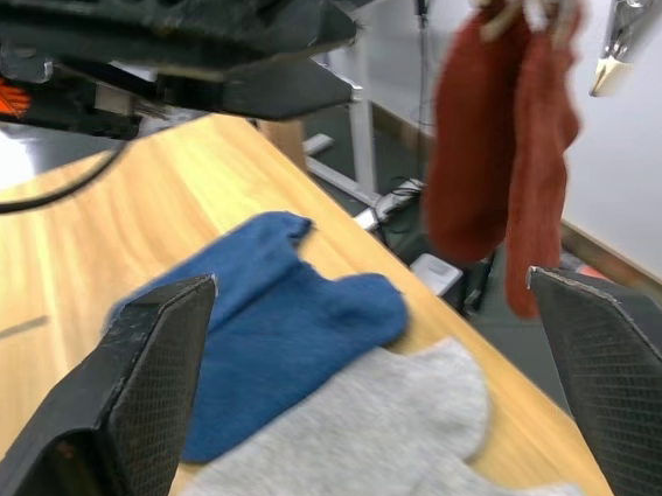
[request] Quick one: how much further out is the surface at x=215, y=490 than the surface at x=628, y=468 in cm? No need to be exact. Digits only.
[reply] 17
[request] Compare the surface at x=74, y=217 with the surface at x=241, y=306: which one is closer to the camera?
[reply] surface at x=241, y=306
[request] i need the depth for the surface at x=355, y=441
Give it in cm. No need to be exact. Digits only.
[reply] 26
[request] Work out how far the surface at x=566, y=330 is from the camera's viewpoint. Give it in cm. No need to be exact. Digits only.
[reply] 9
[request] I'd like the distance from the camera to the surface at x=93, y=327. Give it in cm. No need to be exact. Digits only.
[reply] 35
[request] Can you measure the surface at x=215, y=490 to the surface at x=74, y=217 in cm? No need to be exact. Digits only.
[reply] 33
